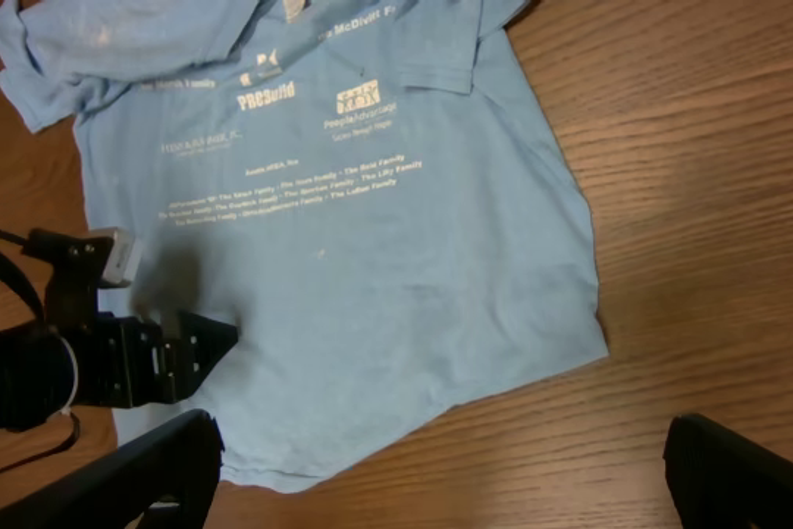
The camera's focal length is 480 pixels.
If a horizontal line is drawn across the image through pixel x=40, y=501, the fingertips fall above it.
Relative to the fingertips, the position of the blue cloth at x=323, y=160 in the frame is higher.
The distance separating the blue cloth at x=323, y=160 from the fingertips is 33.2 centimeters.
